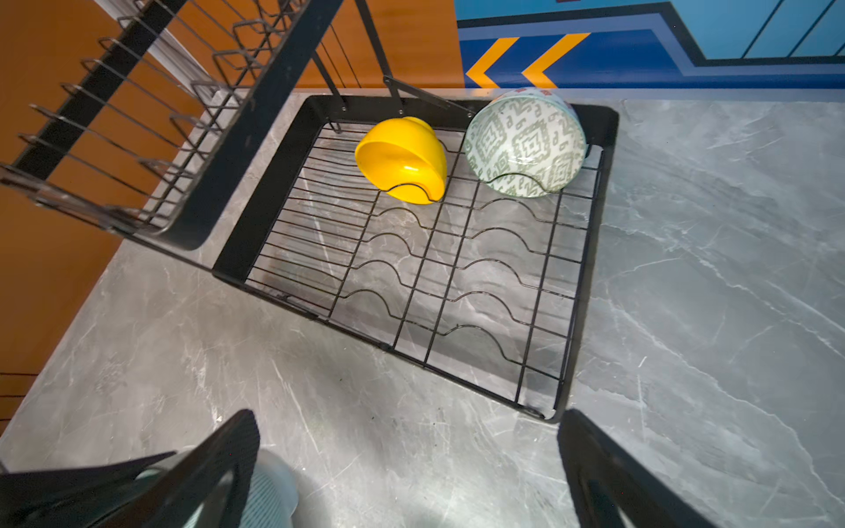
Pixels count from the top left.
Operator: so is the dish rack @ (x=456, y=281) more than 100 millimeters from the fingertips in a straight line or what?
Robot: Yes
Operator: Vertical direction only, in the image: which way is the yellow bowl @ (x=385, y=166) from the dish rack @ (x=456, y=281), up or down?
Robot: Up
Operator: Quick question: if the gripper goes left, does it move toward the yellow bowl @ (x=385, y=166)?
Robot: Yes
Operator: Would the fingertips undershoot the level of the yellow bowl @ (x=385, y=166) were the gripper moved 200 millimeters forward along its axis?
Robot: Yes
